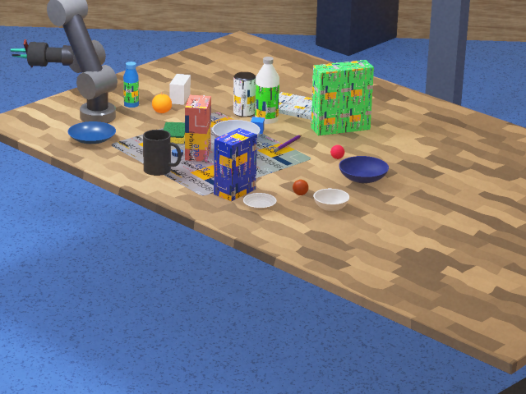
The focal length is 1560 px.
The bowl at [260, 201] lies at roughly 4.11 metres from the camera.
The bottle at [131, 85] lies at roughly 4.65 metres from the camera.
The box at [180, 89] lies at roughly 4.68 metres from the camera.
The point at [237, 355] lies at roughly 4.56 metres from the camera.
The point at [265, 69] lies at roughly 4.53 metres from the camera.
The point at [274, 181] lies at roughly 4.23 metres from the camera.
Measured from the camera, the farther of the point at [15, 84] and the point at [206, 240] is the point at [15, 84].
